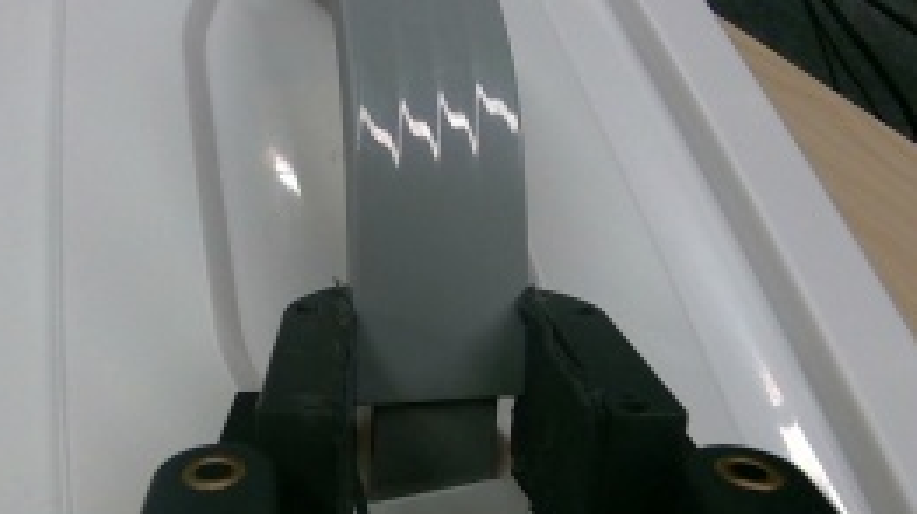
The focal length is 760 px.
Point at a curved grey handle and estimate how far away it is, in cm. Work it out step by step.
Position in the image: (432, 134)
Endpoints: (346, 148), (518, 111)
Apparent size = sqrt((518 - 346)^2 + (148 - 111)^2) = 176 px
Physical size: about 2.3 cm
Distance from the camera = focal length * physical size / apparent size = 760 * 2.3 / 176 = 9.9 cm
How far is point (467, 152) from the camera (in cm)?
9.4
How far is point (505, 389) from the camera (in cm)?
9.3
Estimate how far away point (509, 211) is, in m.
0.094
